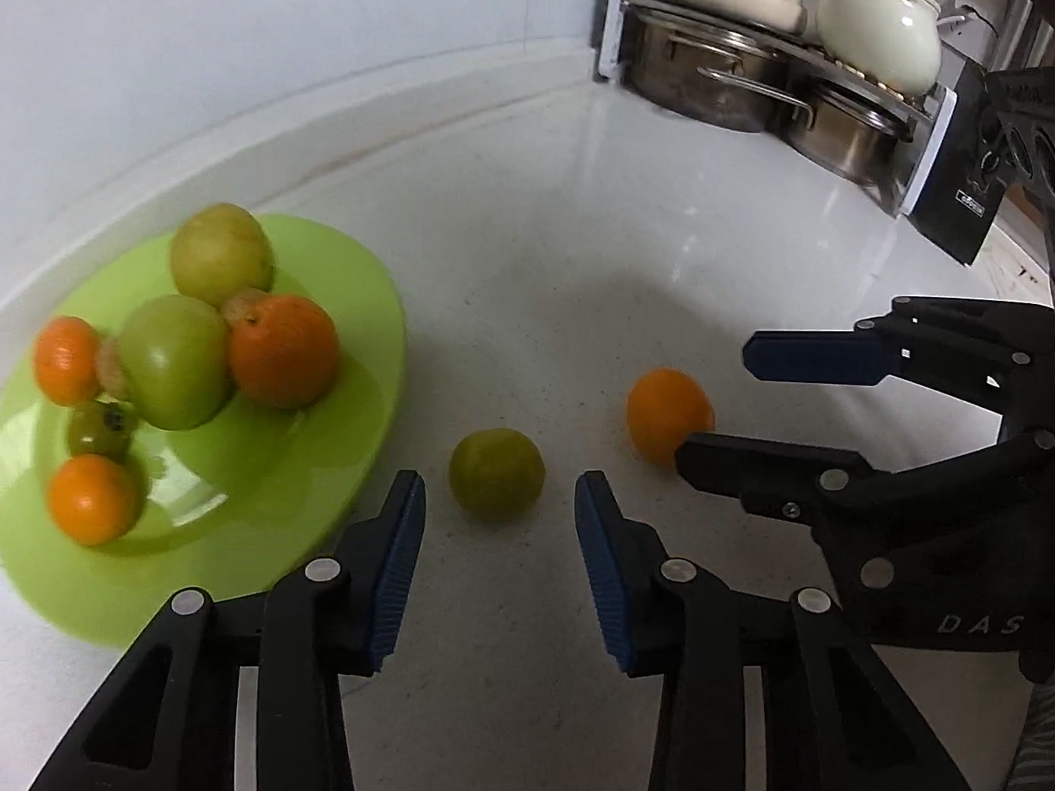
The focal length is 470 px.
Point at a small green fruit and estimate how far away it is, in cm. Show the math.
Pixel: (498, 473)
Edge pixels: (449, 487), (544, 465)
Size in pixels = √((544 - 449)² + (487 - 465)²) = 98 px
Actual size ≈ 3.0 cm
Depth = focal length · actual size / size in pixels = 470 · 3.0 / 98 = 14.4 cm
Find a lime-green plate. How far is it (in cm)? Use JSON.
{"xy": [369, 320], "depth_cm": 17.9}
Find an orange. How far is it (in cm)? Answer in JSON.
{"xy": [669, 415], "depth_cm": 14.7}
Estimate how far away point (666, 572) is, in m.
0.07
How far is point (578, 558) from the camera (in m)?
0.14
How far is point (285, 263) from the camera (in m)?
0.21
